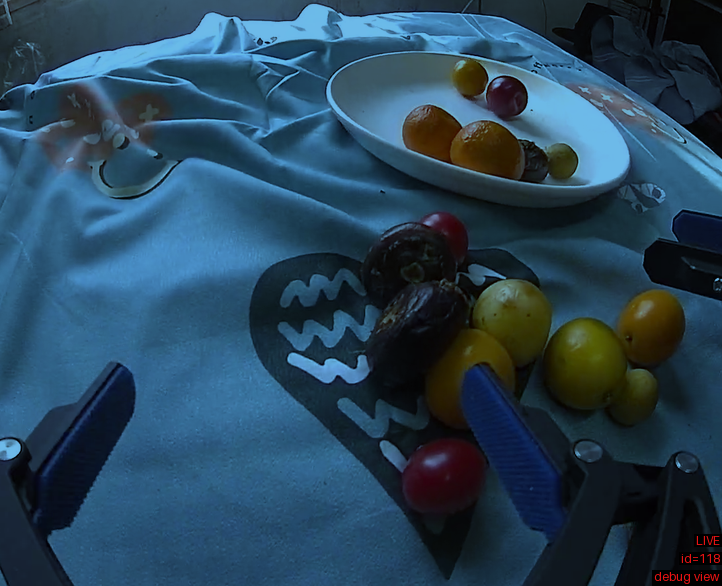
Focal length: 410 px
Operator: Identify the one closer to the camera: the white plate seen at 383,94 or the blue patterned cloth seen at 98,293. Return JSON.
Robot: {"estimate": "blue patterned cloth"}
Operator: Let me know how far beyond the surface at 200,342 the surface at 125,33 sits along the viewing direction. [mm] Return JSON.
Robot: {"estimate_mm": 608}
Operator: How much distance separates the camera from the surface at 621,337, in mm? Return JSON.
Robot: {"estimate_mm": 174}
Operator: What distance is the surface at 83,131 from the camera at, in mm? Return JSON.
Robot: {"estimate_mm": 261}
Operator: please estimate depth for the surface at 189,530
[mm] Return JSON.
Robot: {"estimate_mm": 119}
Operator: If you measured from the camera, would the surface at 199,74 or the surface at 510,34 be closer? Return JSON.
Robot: {"estimate": "surface at 199,74"}
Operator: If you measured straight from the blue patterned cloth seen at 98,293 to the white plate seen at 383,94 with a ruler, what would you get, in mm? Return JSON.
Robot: {"estimate_mm": 289}
